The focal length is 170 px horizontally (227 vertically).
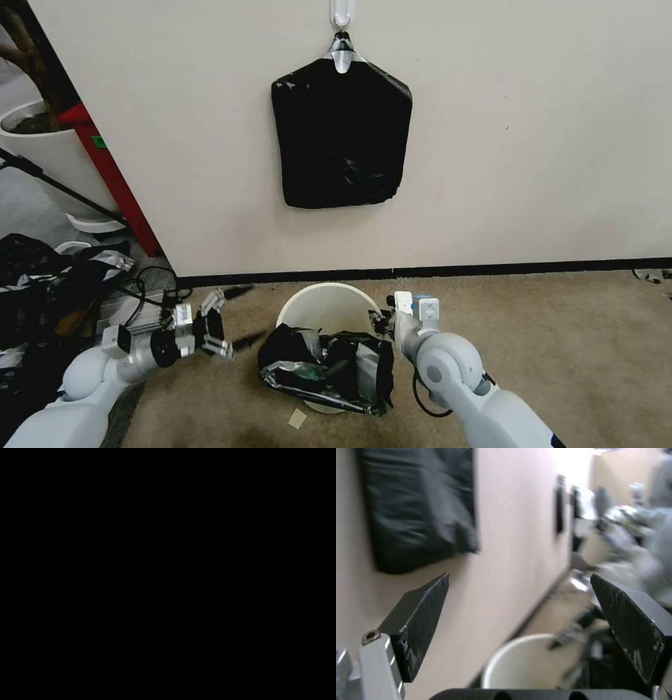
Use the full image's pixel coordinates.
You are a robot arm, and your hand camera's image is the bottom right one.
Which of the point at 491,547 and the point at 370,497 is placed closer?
the point at 370,497

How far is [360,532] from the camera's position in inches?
11.89

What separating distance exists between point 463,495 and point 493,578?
0.321m

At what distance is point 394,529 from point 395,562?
0.046 meters

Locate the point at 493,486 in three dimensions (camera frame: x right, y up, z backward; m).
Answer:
(-0.046, 0.268, -0.693)

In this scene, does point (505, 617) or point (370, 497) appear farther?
point (505, 617)

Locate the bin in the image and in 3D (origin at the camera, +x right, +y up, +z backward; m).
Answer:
[525,664], at (0.046, -0.149, -0.371)

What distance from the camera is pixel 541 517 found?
4.202 ft

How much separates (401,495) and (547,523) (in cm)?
125.9

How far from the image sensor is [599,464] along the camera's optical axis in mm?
1948

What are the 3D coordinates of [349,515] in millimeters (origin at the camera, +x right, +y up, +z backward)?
(-266, 75, -287)

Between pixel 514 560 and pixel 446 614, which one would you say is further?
pixel 514 560

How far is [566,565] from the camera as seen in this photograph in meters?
1.737

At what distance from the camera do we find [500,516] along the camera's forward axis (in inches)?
30.04

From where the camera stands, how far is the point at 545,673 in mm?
384

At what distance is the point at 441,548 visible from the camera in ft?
1.271

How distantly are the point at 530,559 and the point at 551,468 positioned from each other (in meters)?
0.618

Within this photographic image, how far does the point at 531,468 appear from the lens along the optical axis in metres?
1.071
